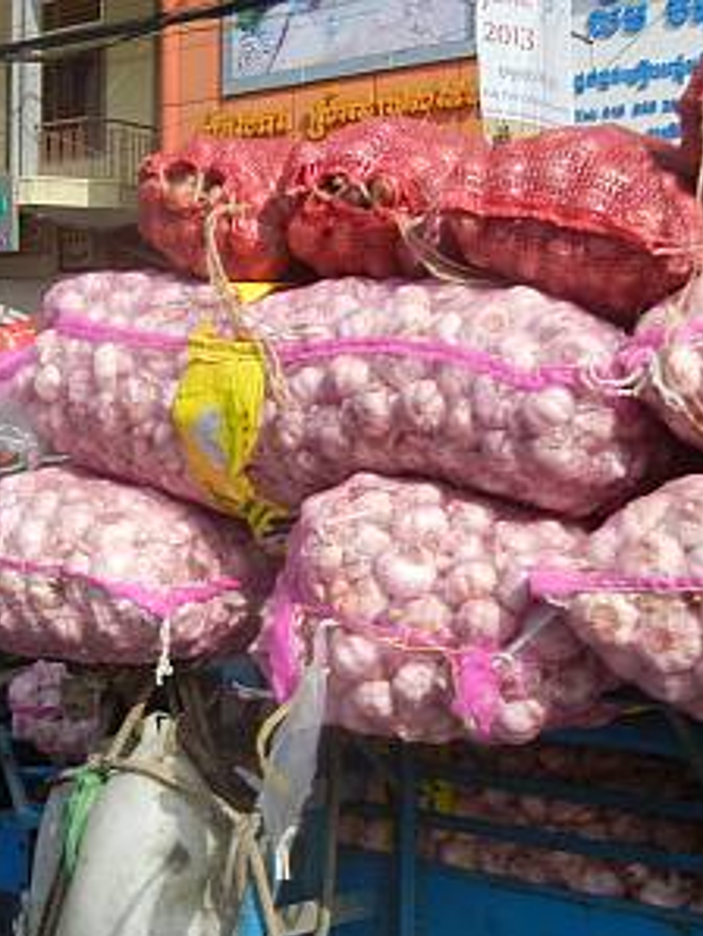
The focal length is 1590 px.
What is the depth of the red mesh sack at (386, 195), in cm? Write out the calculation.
Edges: (297, 151), (472, 150)
Real span: about 27.2 cm
Span in pixels = sqrt((472 - 297)^2 + (151 - 150)^2) = 175 px
Depth = focal length * real span / span in pixels = 1590 * 27.2 / 175 = 247.1 cm
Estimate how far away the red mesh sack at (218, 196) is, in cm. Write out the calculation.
Edges: (138, 209), (283, 209)
Real span: about 24.2 cm
Span in pixels = 283 - 138 = 145 px
Depth = focal length * real span / span in pixels = 1590 * 24.2 / 145 = 265.4 cm
